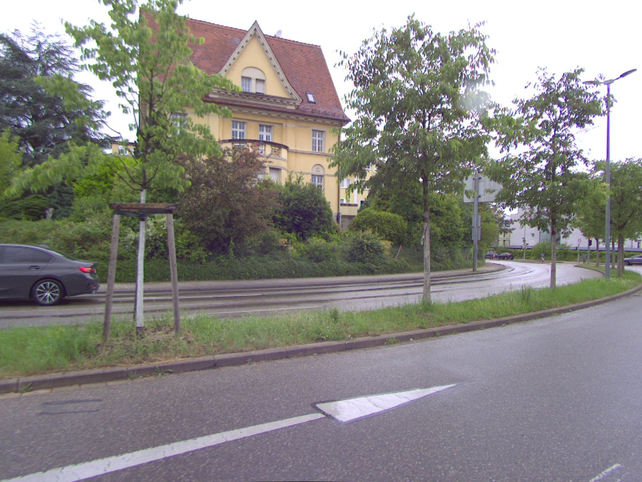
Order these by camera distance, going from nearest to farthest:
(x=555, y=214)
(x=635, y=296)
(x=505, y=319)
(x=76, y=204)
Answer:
(x=505, y=319) → (x=555, y=214) → (x=635, y=296) → (x=76, y=204)

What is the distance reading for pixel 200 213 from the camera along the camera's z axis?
53.8 ft

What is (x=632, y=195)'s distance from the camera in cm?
2252

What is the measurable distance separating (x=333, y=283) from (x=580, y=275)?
981cm

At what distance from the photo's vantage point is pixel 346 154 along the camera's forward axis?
7.45 metres

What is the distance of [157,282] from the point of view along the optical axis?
14.6 meters

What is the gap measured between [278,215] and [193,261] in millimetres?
6875

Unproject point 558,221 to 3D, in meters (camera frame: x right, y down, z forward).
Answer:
(7.34, -0.59, 12.61)

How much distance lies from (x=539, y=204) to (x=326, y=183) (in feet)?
63.0

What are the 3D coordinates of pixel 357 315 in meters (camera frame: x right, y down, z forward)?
(0.68, 1.36, 7.57)

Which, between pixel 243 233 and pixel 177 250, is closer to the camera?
pixel 177 250

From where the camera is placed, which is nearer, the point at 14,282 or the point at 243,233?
the point at 14,282

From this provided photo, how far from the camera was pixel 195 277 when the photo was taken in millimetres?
15639

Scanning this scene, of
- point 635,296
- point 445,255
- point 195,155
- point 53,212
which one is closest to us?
point 195,155

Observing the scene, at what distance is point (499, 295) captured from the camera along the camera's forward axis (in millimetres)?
10242

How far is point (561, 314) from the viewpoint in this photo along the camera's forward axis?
9.58 m

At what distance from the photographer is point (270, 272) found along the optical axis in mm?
17690

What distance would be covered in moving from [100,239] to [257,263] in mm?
6352

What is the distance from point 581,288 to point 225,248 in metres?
13.6

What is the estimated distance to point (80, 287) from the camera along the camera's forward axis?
9.53 m

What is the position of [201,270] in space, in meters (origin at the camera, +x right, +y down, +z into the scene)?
(-4.87, 1.16, 15.83)

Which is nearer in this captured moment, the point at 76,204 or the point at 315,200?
the point at 76,204

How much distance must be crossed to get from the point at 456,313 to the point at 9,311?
30.9 ft
